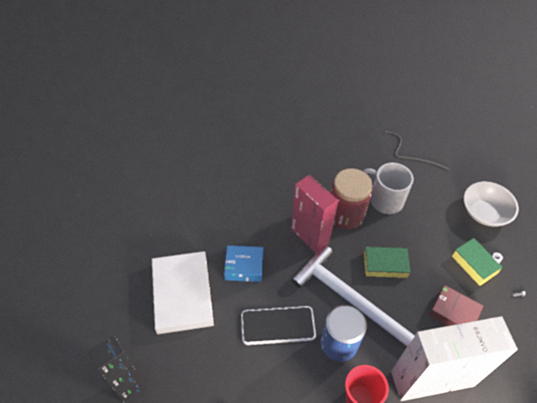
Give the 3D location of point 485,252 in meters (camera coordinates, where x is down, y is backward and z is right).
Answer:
(0.111, -1.155, 0.475)

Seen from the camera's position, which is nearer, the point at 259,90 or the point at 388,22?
the point at 259,90

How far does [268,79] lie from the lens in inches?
59.24

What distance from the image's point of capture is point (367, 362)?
104.2 cm

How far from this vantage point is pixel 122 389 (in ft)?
3.097

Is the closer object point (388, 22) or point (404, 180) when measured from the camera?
point (404, 180)

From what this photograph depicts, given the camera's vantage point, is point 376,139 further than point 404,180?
Yes

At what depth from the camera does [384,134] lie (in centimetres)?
139.0

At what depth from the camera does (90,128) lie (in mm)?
1385

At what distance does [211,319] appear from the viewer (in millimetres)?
1057

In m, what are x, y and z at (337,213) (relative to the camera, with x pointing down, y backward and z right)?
(0.027, -1.177, 0.154)

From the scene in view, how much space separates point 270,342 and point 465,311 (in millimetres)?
402

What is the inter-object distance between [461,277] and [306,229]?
353 millimetres

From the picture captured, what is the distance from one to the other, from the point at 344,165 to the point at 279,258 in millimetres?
313

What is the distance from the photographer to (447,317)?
1.068 m

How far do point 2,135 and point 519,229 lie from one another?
1302 millimetres

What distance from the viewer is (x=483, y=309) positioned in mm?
1110

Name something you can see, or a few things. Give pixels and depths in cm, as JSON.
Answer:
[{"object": "box", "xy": [243, 264], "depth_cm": 112.9}, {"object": "jar", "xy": [351, 197], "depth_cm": 111.9}]
